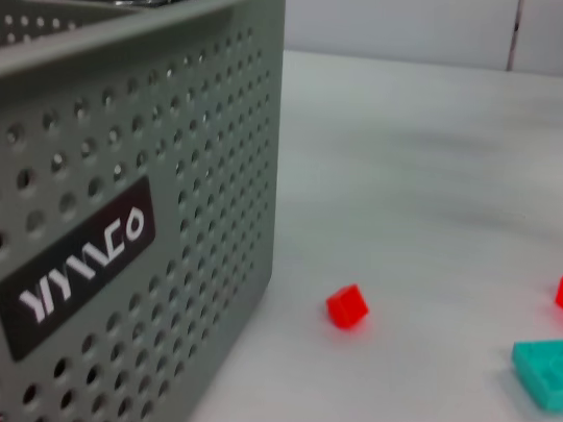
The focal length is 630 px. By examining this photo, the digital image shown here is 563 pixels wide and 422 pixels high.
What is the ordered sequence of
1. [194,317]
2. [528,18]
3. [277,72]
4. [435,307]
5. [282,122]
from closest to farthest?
[194,317], [277,72], [435,307], [282,122], [528,18]

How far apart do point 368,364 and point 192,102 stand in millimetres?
150

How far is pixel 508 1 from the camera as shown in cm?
75.1

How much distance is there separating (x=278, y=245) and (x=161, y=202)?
0.20m

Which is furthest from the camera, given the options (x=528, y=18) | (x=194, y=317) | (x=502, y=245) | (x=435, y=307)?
(x=528, y=18)

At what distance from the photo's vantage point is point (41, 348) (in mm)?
148

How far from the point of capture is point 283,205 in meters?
0.43

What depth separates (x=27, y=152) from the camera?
0.436 feet

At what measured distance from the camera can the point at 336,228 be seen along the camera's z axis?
398 mm

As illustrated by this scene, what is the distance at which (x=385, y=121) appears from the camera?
0.59m

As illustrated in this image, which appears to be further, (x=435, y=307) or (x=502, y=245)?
(x=502, y=245)

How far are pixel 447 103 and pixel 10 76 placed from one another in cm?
57.0

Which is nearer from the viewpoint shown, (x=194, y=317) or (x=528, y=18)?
(x=194, y=317)

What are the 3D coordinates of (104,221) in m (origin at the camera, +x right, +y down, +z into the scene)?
(-0.045, 0.003, 0.162)

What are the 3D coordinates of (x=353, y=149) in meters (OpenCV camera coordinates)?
(0.060, -0.051, 0.523)

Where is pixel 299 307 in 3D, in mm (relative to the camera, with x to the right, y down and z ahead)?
(9, 49, 320)

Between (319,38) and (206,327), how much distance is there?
2.214ft

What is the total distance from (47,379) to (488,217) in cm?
32.9

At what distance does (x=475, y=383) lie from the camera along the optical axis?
27.5cm

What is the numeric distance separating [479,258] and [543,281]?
36mm

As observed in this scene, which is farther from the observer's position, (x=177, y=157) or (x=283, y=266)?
(x=283, y=266)

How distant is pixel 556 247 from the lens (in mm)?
385

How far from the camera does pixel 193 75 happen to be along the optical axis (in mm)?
193
